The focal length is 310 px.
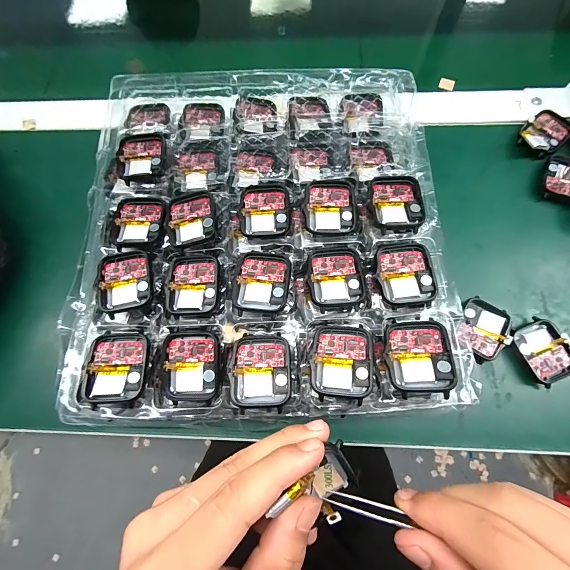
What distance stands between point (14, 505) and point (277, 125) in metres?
1.204

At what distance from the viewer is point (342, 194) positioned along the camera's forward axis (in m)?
0.233

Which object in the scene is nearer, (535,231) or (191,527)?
(191,527)

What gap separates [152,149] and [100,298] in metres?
0.128

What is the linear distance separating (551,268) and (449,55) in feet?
1.987

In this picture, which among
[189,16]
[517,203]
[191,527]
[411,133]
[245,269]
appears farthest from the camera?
[189,16]

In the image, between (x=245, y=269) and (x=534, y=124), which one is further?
(x=534, y=124)

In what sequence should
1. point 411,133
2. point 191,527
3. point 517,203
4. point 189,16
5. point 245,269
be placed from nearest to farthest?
point 191,527 → point 245,269 → point 411,133 → point 517,203 → point 189,16

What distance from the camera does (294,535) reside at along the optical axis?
5.39 inches

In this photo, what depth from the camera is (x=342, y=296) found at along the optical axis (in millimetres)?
210

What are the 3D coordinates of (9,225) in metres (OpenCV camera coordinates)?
(-0.247, -0.053, 0.275)

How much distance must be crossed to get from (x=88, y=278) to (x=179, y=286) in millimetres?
69

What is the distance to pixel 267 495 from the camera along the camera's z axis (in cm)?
12.8

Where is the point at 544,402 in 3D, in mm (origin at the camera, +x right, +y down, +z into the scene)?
(197, 90, 234)

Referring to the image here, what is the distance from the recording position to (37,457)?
2.890ft

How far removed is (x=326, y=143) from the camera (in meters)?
0.257

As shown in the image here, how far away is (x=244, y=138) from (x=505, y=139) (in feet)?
0.849

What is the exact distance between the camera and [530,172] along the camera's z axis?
0.290m

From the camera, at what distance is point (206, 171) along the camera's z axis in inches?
10.35

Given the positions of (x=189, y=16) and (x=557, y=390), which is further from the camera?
(x=189, y=16)

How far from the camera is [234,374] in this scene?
194mm

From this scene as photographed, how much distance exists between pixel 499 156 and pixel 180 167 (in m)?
0.303

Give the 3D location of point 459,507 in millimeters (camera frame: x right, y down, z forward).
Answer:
(74, 94, 130)
